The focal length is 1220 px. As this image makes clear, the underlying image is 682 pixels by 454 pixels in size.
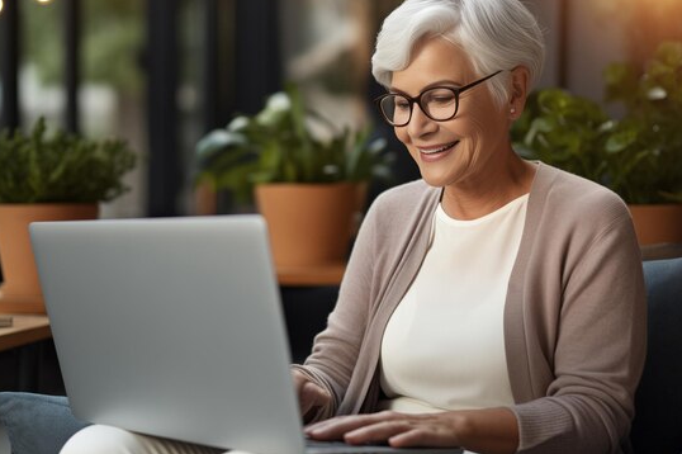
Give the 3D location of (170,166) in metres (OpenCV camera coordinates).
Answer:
(-0.88, -0.31, 6.30)

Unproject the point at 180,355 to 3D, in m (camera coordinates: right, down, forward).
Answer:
(-0.21, 0.17, 1.60)

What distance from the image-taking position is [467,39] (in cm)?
194

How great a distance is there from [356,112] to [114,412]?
6001mm

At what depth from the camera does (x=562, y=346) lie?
6.15 feet

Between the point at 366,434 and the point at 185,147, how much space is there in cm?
498

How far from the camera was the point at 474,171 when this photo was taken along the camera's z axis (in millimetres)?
1992

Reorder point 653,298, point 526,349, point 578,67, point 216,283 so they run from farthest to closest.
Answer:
point 578,67 > point 653,298 > point 526,349 > point 216,283

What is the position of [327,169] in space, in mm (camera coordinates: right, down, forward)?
(-39, -171, 3610)

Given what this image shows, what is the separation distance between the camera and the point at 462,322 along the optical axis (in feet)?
6.41

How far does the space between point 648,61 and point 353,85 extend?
433cm

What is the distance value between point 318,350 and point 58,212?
0.92m

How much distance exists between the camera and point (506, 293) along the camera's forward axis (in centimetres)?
194

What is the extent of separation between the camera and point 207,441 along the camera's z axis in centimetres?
169

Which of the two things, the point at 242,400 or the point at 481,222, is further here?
the point at 481,222

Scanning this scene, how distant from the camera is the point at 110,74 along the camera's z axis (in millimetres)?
5407

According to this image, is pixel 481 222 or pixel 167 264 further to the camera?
pixel 481 222

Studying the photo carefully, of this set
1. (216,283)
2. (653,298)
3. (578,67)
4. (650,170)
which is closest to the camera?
(216,283)

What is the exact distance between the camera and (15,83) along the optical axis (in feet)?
13.9

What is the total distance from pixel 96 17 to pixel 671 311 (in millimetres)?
3570

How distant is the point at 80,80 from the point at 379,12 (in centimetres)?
308

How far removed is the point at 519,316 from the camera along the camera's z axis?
1896 mm
